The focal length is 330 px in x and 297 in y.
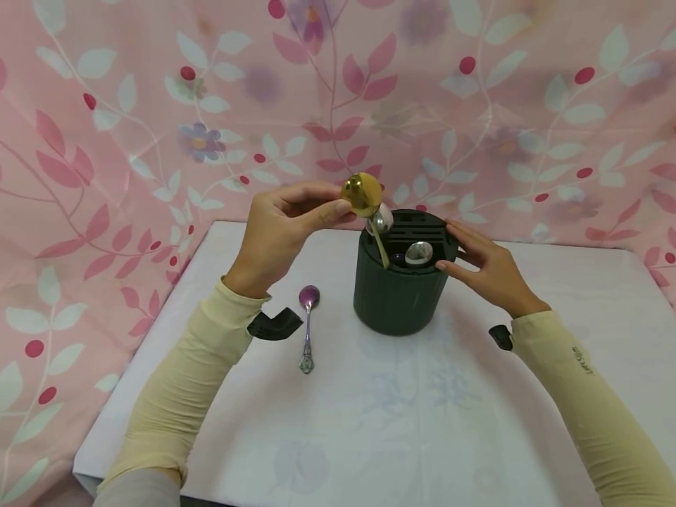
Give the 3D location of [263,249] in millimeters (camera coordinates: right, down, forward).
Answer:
(-68, -4, 297)

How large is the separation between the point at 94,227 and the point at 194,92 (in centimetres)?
31.5

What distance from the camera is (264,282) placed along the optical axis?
32.0 cm

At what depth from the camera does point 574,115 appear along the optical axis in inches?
20.64

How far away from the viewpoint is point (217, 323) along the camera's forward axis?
317mm

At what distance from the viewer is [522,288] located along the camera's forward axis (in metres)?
0.44

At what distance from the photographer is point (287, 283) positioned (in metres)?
0.71

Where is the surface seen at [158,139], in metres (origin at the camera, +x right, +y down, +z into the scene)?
(-0.334, -0.235, 0.602)

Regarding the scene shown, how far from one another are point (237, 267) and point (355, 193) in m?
0.14

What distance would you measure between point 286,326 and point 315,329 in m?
0.29

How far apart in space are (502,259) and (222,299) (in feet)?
1.18

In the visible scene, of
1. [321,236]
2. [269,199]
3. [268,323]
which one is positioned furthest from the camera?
[321,236]

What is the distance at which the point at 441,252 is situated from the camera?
1.588ft

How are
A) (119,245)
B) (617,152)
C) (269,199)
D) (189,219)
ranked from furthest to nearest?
(189,219), (617,152), (119,245), (269,199)

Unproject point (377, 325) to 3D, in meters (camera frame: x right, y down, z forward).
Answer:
(0.071, 0.144, 0.600)

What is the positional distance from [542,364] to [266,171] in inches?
24.32

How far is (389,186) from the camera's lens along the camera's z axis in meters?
0.69

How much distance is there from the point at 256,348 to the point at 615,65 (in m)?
0.73

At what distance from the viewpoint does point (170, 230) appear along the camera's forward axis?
2.101ft

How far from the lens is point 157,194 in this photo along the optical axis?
1.930ft

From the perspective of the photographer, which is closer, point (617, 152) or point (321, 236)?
point (617, 152)

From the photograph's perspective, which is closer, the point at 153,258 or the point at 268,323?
the point at 268,323

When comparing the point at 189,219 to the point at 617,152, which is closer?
the point at 617,152
